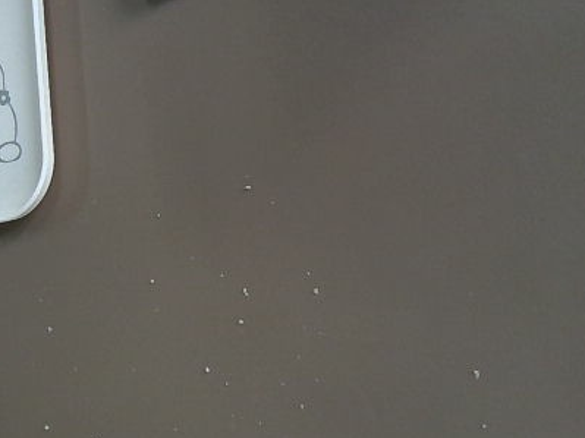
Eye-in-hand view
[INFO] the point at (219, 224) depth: 336 mm
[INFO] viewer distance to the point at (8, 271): 387 mm
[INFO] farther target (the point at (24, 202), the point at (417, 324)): The point at (24, 202)
